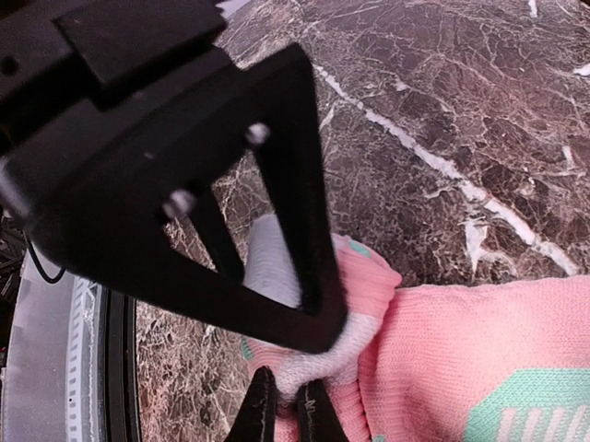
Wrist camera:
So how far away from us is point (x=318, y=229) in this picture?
7.8 centimeters
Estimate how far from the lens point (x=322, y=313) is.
8.6 centimeters
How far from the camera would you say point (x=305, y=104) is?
6.5 centimeters
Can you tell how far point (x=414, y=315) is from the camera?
9.1 centimeters
